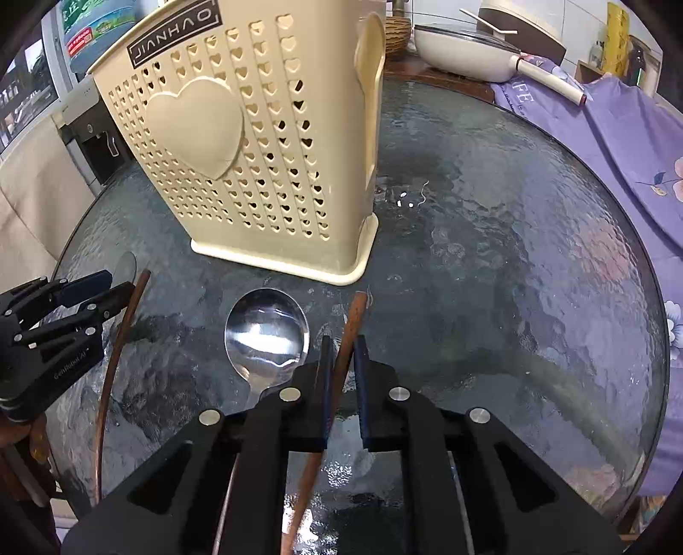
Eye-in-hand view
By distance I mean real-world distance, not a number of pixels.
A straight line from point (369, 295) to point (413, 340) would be 0.036 m long.
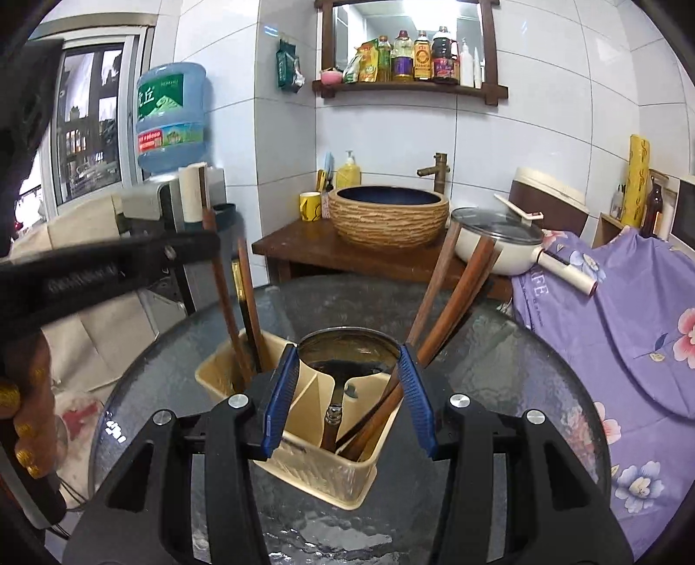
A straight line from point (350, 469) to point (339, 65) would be 1.277 m long.
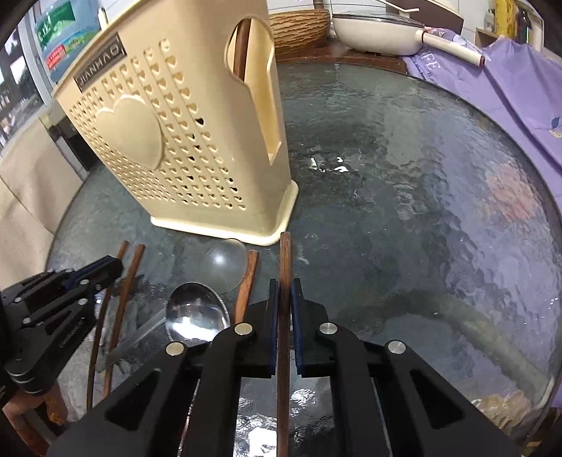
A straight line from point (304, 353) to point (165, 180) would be 0.121 m long.
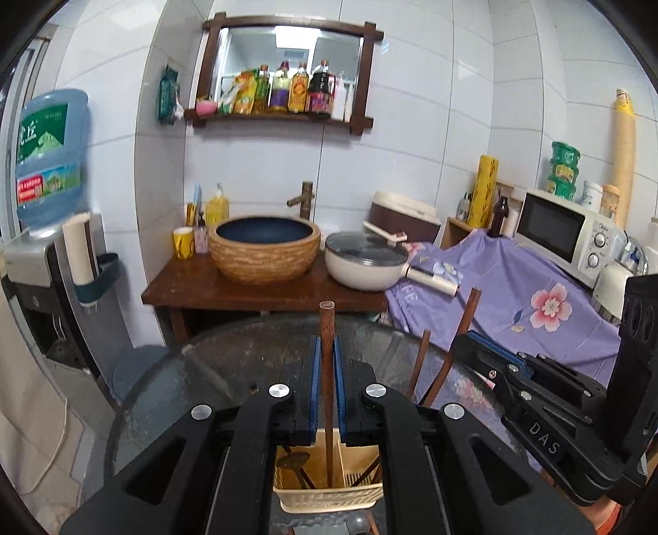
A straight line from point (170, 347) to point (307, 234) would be 0.695 m long.
